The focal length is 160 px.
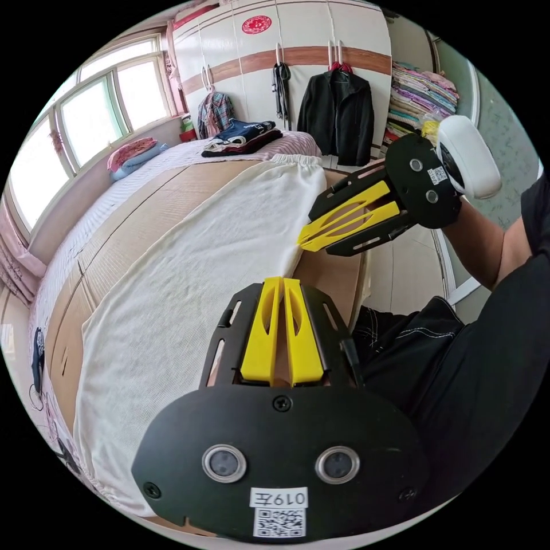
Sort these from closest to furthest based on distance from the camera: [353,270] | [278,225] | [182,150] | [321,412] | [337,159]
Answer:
[321,412] < [353,270] < [278,225] < [182,150] < [337,159]

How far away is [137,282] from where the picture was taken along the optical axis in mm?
317

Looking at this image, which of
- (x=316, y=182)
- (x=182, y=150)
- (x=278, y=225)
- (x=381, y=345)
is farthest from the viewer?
(x=182, y=150)

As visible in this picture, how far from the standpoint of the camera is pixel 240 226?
384 millimetres

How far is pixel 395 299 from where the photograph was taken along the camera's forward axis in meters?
1.11

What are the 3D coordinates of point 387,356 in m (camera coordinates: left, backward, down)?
(-0.191, -0.223, 0.134)

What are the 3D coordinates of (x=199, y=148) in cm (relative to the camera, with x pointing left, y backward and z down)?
(76.2, -116.1, -127.7)

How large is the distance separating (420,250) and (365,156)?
4.189 feet

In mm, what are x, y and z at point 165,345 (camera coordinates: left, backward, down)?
(207, -243, 123)

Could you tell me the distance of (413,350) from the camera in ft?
0.62

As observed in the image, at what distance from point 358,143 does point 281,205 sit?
1.93 meters

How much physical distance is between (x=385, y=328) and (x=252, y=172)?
629 mm

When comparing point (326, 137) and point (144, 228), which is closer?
point (144, 228)

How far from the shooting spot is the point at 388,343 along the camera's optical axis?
0.24m

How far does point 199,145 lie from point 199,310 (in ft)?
6.08

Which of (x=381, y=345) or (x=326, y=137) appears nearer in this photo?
(x=381, y=345)

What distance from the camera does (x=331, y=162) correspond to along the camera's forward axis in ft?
6.13

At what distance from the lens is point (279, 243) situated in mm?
347

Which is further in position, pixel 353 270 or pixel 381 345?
pixel 353 270

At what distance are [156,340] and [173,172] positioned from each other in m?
1.10

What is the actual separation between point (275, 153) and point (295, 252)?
0.81m

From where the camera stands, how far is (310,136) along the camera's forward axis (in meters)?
1.11

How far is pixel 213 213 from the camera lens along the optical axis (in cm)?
42.4
